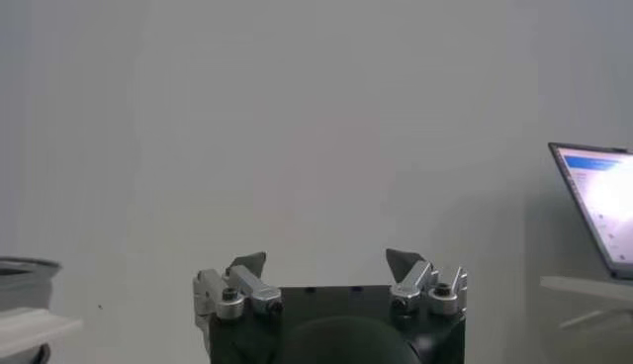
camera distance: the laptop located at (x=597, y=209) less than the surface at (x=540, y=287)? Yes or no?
yes
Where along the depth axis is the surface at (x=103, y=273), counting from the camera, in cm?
roughly 52.6 centimeters
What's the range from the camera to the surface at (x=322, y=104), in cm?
roughly 62.9 centimeters
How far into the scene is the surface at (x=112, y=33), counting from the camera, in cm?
roughly 57.3 centimeters
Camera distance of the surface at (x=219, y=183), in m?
roughly 0.575 meters
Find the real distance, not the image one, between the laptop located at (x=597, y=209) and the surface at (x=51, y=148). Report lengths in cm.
roughly 93.1 centimeters
